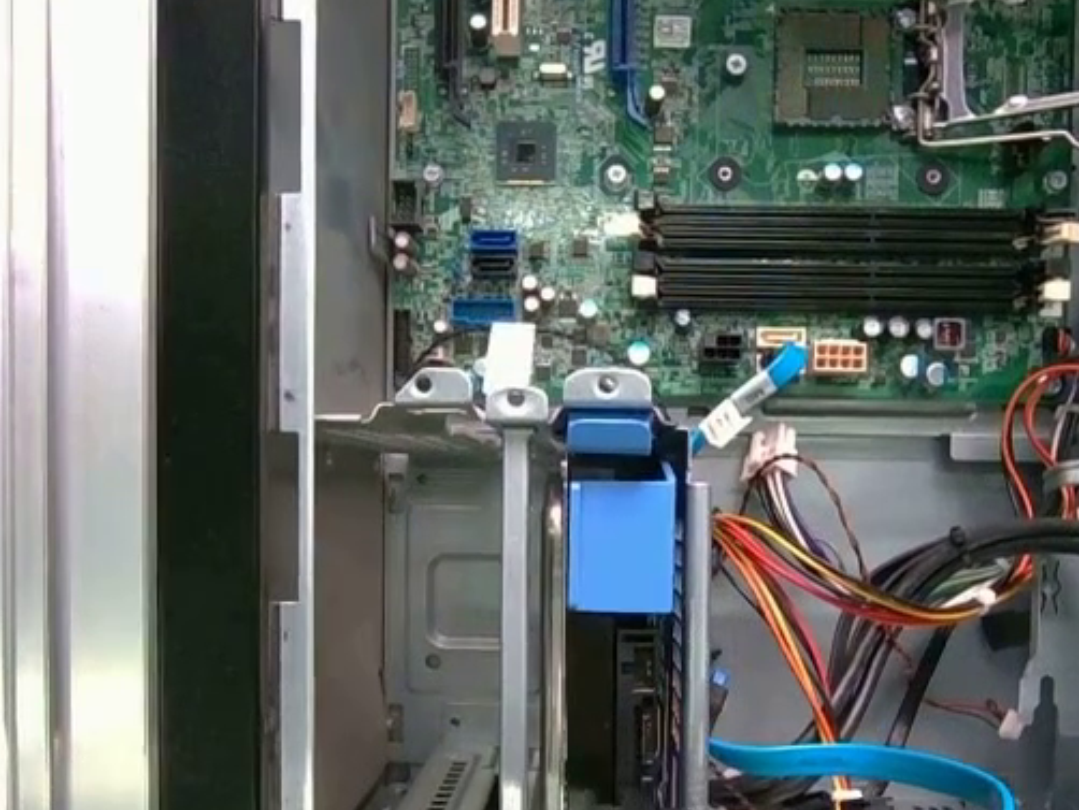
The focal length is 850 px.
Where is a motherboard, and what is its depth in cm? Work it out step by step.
Location: (678, 181)
Edges: (392, 197), (1071, 197)
Apparent span = 1071 - 392 = 679 px
Real span: about 24.3 cm
Distance = focal length * real span / apparent span = 850 * 24.3 / 679 = 30.4 cm
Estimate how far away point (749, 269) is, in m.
0.300
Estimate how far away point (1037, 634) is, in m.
0.262
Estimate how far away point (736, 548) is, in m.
0.270
